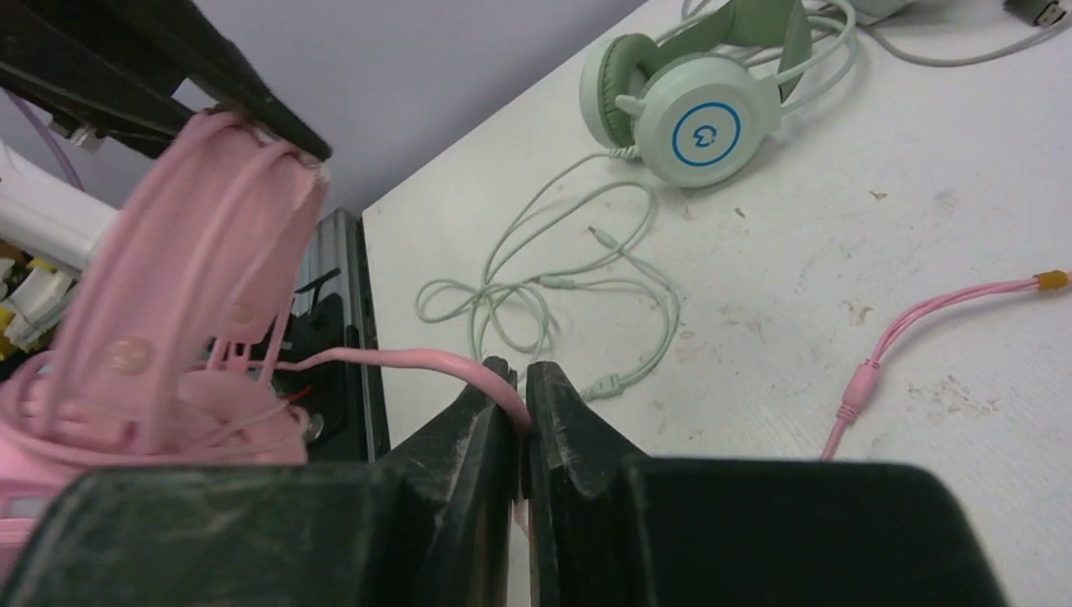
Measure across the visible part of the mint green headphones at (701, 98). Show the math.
Actual span ≈ 22.9 cm
Edge pixels: (592, 133), (856, 49)
Span in pixels = √((856 − 592)² + (133 − 49)²) = 277 px
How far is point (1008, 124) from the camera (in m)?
0.353
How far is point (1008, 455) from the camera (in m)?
0.259
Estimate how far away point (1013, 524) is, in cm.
24.5
